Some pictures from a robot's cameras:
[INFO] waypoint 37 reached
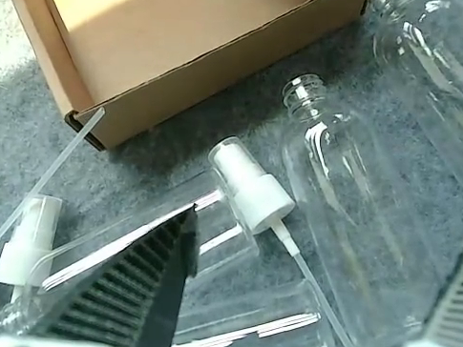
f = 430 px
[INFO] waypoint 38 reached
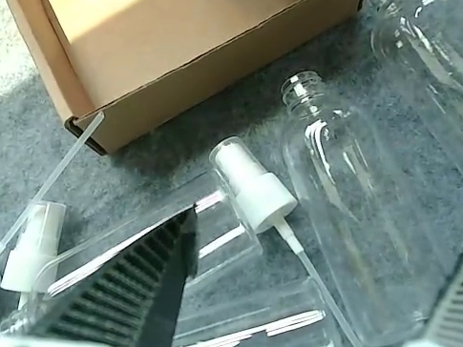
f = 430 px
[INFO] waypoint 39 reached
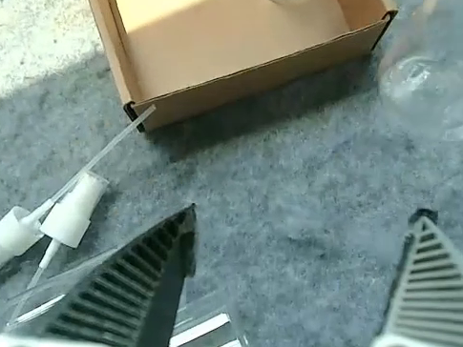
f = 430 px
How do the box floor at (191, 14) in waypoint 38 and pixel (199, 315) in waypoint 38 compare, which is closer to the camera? pixel (199, 315) in waypoint 38
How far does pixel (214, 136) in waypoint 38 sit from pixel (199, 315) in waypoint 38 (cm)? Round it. 8
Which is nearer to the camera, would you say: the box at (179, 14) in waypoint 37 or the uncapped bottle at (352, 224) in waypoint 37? uncapped bottle
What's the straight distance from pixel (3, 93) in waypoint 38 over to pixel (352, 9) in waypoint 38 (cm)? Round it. 19
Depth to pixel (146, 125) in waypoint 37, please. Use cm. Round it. 21
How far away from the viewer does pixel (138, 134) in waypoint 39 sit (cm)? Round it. 26
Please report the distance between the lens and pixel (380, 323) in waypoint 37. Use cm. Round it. 18
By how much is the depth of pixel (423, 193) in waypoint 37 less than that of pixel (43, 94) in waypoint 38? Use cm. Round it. 4
